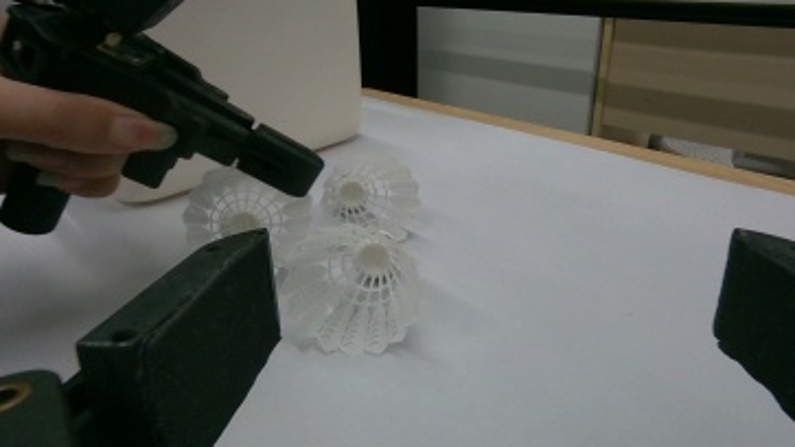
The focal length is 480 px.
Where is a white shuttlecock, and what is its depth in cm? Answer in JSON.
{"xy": [351, 288], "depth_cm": 23.8}
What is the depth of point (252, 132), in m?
0.251
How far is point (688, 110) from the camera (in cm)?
137.6
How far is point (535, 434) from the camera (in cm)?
18.4
